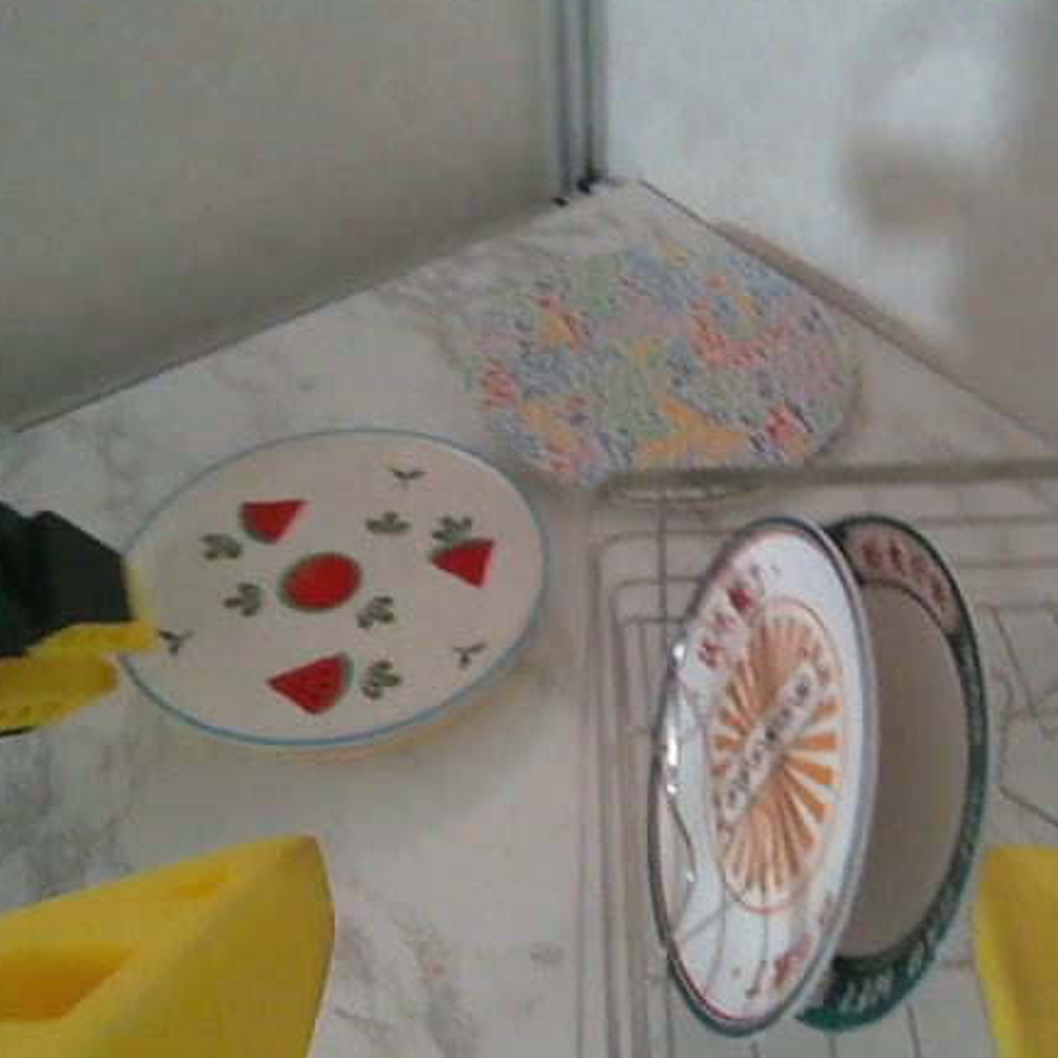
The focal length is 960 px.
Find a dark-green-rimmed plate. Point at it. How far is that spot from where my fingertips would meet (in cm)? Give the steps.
Where the fingertips would meet: pixel (653, 889), depth ≈ 9.3 cm
Dark-green-rimmed plate: pixel (922, 756), depth ≈ 30.9 cm
Ahead = object depth - fingertip depth = 30.9 - 9.3 = 21.6 cm
Right of the fingertips ≈ 8.8 cm
Down from the fingertips ≈ 4.0 cm
Straight-line distance = √(ahead² + right² + down²) = √(21.6² + 8.8² + 4.0²) = 23.7 cm
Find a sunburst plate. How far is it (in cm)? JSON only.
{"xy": [761, 768], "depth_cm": 35.6}
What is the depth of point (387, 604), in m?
0.469
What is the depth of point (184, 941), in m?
0.069
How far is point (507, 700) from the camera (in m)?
0.476
